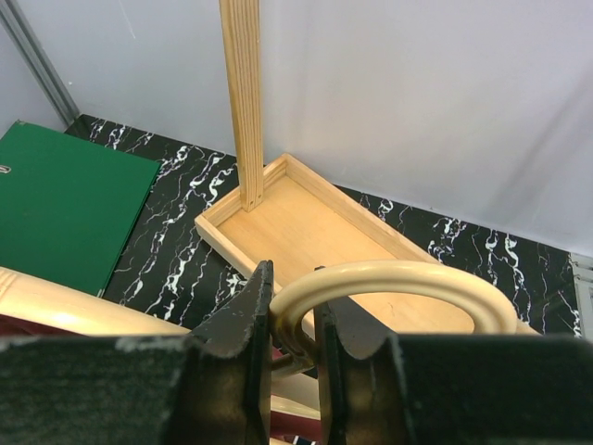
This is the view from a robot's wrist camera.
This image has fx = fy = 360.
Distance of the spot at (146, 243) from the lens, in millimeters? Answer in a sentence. The camera is 664 millimetres from the spot at (146, 243).
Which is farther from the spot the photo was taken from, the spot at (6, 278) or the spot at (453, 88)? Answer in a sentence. The spot at (453, 88) is further away.
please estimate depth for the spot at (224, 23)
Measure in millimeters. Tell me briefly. Close to 404 millimetres.
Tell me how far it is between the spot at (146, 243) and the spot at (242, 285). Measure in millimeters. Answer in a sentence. I'd say 197 millimetres.
